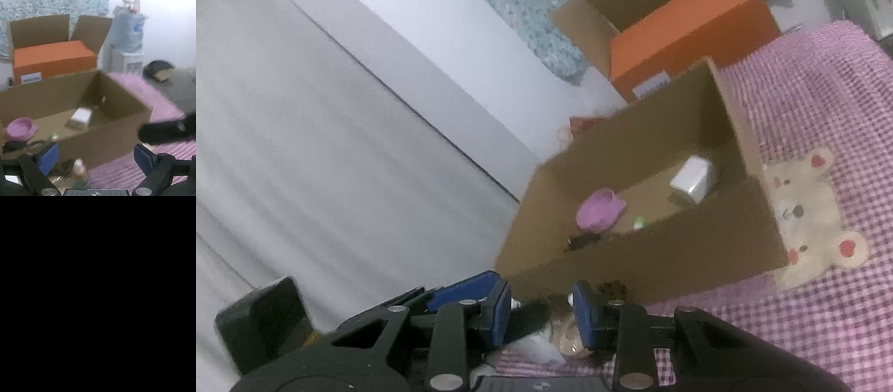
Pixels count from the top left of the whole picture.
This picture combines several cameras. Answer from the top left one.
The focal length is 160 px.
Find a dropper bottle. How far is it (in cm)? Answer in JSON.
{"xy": [79, 170], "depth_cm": 20.7}
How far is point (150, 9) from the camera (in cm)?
153.0
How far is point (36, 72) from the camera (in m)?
0.70
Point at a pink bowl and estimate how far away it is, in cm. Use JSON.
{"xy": [20, 127], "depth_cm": 38.2}
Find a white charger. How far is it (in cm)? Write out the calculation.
Pixel: (79, 117)
Endpoints: (75, 129), (84, 107)
Apparent size = √((84 - 75)² + (129 - 107)²) = 24 px
Actual size ≈ 6.2 cm
Depth = focal length × actual size / apparent size = 160 × 6.2 / 24 = 41.3 cm
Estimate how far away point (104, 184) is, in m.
0.28
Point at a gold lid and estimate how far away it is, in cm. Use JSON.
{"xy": [62, 171], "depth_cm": 26.6}
